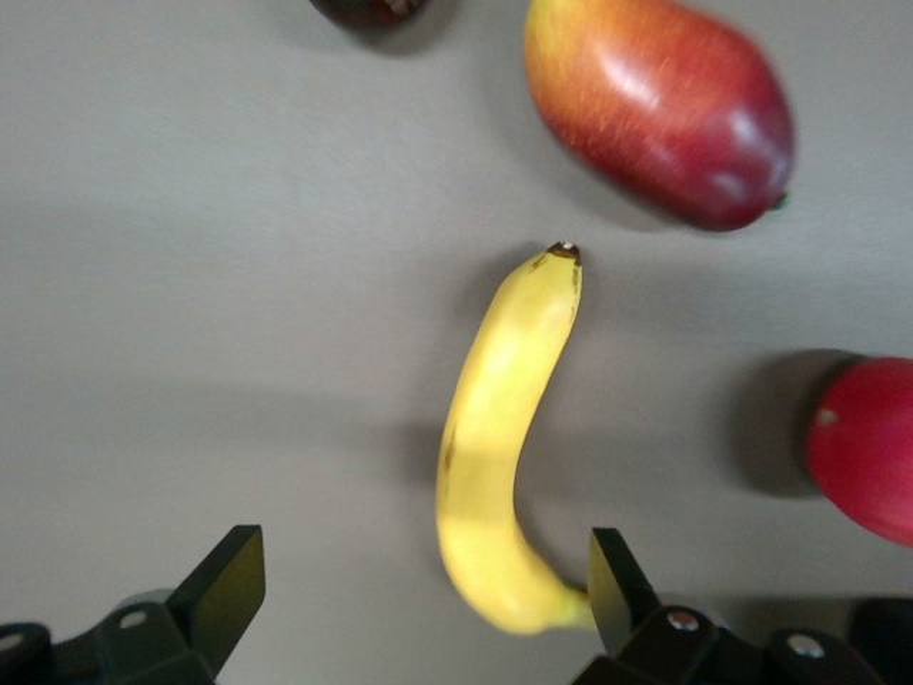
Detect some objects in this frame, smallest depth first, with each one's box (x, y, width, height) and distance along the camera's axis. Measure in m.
red fruit: [525, 0, 270, 230]; 0.191 m
red fruit: [807, 358, 106, 187]; 0.214 m
yellow banana: [437, 243, 158, 391]; 0.226 m

